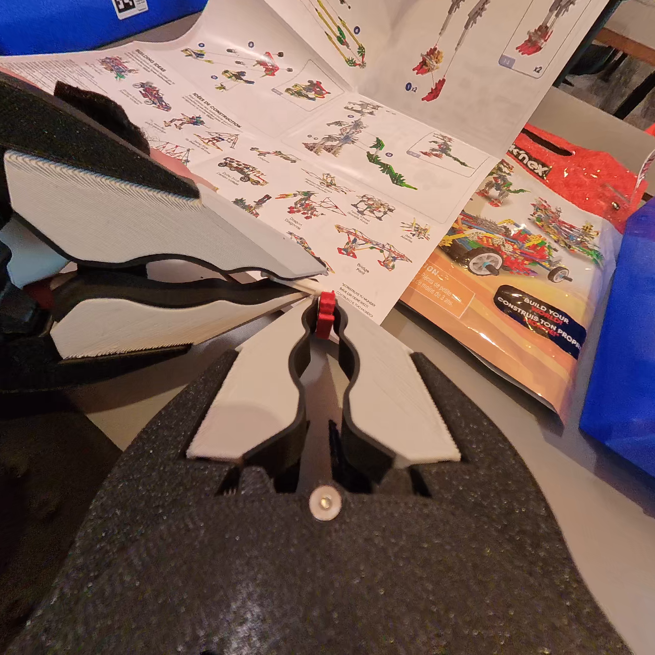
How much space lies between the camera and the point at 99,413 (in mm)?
149

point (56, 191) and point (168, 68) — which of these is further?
point (168, 68)

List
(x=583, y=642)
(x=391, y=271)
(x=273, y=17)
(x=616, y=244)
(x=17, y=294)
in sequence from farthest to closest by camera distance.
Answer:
(x=273, y=17)
(x=616, y=244)
(x=391, y=271)
(x=17, y=294)
(x=583, y=642)

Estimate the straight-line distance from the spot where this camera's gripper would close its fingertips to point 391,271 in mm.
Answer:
63

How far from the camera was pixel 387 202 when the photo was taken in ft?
0.76

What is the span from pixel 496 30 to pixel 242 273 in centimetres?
31.8

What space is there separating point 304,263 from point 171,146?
7.33 inches

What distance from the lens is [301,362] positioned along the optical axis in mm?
101

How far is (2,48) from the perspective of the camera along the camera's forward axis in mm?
235

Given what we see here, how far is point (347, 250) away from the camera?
0.19 m

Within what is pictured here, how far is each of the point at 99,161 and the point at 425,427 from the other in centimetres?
10.7

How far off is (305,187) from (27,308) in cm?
18.8

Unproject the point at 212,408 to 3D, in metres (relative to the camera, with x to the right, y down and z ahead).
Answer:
(-0.031, 0.022, 0.075)

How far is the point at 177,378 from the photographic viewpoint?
163mm

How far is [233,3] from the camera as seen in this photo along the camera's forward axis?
0.32m

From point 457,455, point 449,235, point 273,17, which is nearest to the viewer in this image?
point 457,455

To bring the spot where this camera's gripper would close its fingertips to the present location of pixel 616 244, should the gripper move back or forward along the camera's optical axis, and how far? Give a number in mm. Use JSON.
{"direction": "forward", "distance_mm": 122}

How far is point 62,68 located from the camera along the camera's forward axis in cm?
23.5

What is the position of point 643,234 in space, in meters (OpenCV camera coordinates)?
(0.285, -0.084, 0.248)

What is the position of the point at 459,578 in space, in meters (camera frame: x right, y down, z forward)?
(0.020, 0.039, 0.043)

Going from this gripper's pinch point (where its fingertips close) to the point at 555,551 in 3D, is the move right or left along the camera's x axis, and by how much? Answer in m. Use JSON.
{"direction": "right", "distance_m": 0.040}

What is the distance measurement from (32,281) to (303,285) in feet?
0.31

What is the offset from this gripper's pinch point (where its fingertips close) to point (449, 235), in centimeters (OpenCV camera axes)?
(10.6, -6.6, 8.8)

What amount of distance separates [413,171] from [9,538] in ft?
1.09

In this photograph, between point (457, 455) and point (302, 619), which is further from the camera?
point (457, 455)

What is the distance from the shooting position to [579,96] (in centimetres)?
210.0

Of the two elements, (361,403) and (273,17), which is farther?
(273,17)
